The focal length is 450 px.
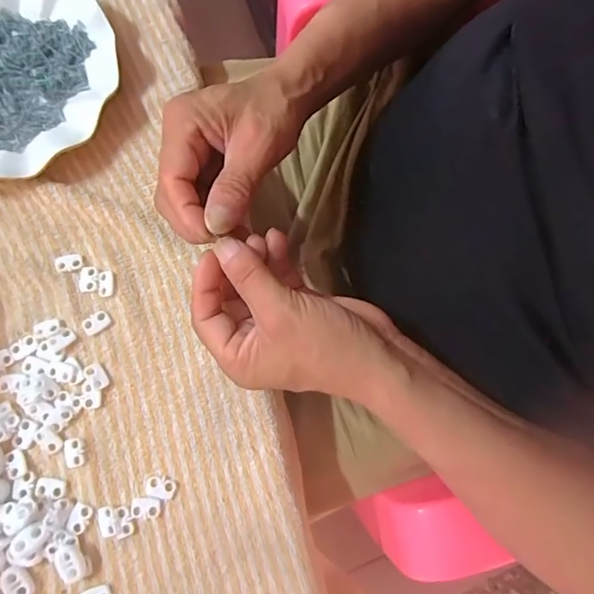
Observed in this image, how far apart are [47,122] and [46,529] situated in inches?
11.40

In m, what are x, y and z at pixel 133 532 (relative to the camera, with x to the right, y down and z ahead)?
(-0.105, 0.152, 0.292)

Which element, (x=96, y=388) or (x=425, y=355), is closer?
(x=425, y=355)

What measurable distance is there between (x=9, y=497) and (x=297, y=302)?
22.7 cm

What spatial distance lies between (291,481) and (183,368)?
0.106m

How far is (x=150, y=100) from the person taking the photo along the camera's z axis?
0.359 m

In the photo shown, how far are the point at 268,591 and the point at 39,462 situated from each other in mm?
171

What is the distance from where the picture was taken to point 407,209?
0.367m

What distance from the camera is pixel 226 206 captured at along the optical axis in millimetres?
268

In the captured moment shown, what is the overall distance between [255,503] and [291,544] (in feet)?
0.112

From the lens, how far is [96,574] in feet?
0.942

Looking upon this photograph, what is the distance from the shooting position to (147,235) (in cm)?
33.1

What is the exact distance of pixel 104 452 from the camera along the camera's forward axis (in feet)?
0.999

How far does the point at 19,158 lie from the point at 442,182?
0.318m

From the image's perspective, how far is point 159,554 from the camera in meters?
0.290

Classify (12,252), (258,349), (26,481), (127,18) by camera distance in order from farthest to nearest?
(127,18) → (12,252) → (26,481) → (258,349)

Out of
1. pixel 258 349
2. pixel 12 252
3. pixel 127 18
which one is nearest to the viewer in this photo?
pixel 258 349

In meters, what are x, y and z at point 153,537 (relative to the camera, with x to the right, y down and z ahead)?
(-0.092, 0.155, 0.293)

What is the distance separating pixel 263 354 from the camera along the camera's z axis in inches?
10.21

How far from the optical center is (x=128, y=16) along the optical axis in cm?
38.5

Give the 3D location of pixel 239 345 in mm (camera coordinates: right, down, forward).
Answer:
(-34, 29, 270)

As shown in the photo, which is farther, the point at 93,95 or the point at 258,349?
the point at 93,95

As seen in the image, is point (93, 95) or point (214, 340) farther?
point (93, 95)
